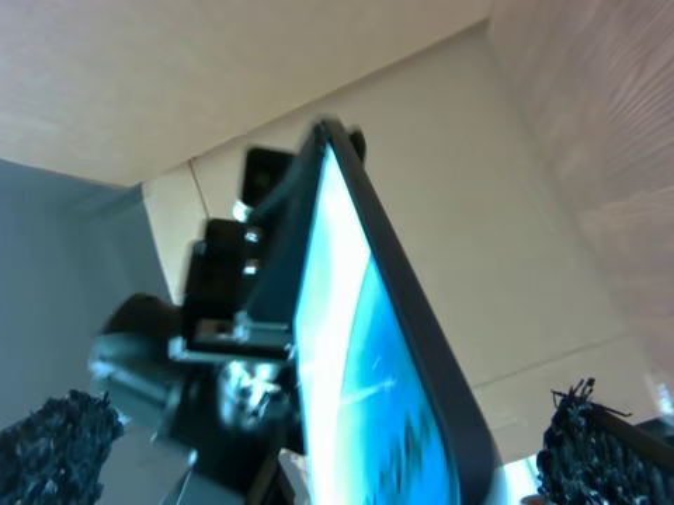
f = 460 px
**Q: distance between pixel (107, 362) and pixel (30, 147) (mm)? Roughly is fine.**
586 mm

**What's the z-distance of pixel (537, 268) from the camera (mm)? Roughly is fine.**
828 mm

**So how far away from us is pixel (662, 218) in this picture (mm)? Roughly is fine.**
531 mm

